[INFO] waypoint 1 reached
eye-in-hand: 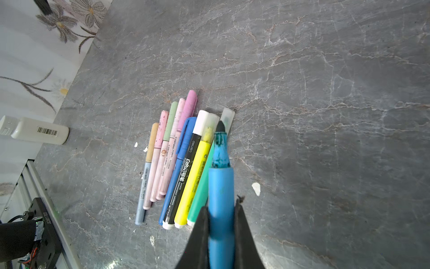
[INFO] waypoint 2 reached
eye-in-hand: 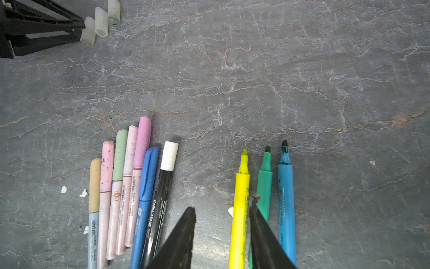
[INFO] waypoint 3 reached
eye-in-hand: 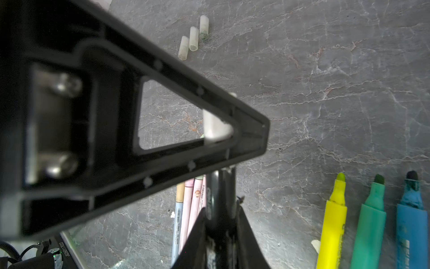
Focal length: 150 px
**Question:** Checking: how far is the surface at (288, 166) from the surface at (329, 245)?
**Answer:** 0.068 m

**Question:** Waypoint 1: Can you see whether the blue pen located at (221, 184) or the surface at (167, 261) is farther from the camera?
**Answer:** the surface at (167, 261)

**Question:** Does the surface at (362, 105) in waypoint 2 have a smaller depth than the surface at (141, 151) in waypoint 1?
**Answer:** yes

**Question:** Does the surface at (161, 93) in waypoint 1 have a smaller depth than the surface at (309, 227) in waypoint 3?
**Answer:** no

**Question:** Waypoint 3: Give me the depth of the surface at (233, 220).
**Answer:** 0.073 m

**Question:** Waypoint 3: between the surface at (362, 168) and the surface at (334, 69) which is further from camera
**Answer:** the surface at (334, 69)

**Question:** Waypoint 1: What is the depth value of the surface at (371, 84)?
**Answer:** 0.138 m

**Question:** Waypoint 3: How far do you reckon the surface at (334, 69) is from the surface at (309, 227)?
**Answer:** 0.157 m

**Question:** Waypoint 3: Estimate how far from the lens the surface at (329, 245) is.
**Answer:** 0.129 m

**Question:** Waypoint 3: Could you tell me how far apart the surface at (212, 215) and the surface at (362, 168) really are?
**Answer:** 0.151 m

